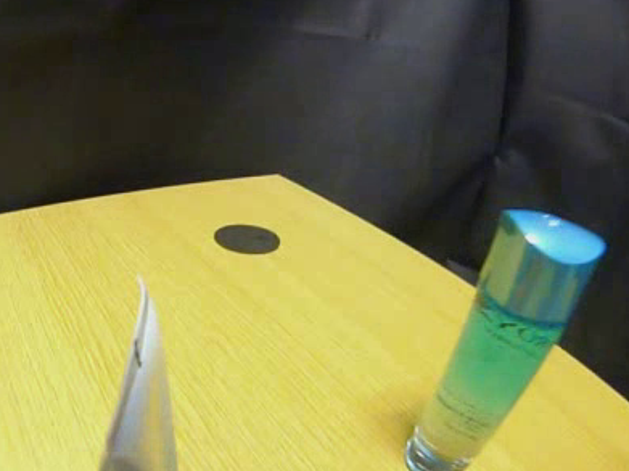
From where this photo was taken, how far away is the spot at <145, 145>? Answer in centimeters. 47.2 cm.
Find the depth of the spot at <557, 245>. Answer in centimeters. 16.7 cm.
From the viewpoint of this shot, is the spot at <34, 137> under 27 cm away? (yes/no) No.
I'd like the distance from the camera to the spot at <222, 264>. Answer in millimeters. 369 mm.
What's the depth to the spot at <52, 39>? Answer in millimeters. 365 mm.
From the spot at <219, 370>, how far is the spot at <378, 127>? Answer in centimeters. 42.1 cm.
